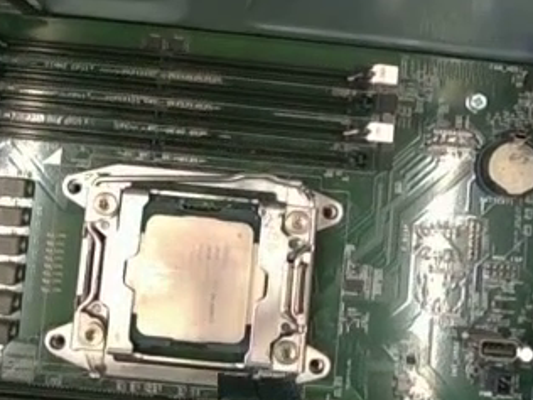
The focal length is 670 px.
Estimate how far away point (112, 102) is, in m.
0.249
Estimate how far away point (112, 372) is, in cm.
24.2
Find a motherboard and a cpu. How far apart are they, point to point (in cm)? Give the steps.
Motherboard: pixel (437, 243), depth ≈ 25.1 cm
Cpu: pixel (199, 272), depth ≈ 23.9 cm
Offset across the image ≈ 9.0 cm
Depth offset = 25.1 - 23.9 = 1.2 cm
Straight-line distance = √(offset across the image² + depth offset²) = √(9.0² + 1.2²) = 9.1 cm
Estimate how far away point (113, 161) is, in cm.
25.0
